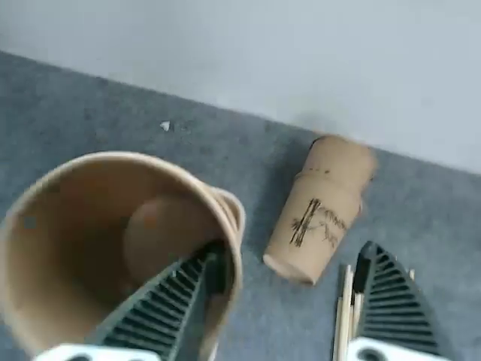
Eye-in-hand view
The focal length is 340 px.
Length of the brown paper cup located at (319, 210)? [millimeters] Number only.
101
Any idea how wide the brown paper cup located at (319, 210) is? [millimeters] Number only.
58
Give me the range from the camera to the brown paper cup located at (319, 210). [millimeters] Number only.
307
